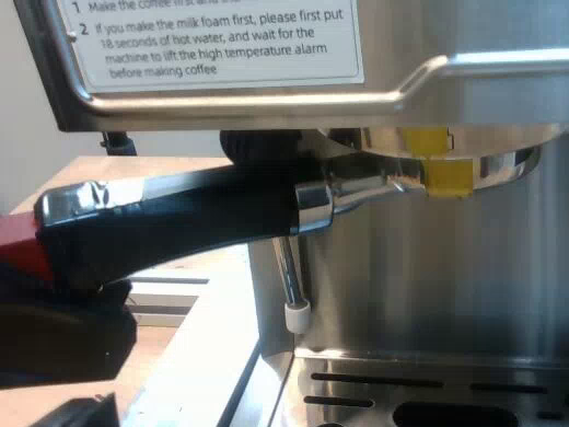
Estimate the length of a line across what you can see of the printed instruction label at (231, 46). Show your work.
True span ≈ 6.9 cm
Edges: (73, 46), (360, 46)
Apparent span = 360 − 73 = 287 px
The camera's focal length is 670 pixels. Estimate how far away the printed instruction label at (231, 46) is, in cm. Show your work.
Distance = focal length × true span / apparent span = 670 × 6.9 / 287 = 16.1 cm
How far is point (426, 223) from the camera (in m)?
0.302
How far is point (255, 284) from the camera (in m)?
0.341
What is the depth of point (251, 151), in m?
0.282
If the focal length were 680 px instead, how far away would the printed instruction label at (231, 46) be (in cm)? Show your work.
Distance = focal length × true span / apparent span = 680 × 6.9 / 287 = 16.3 cm
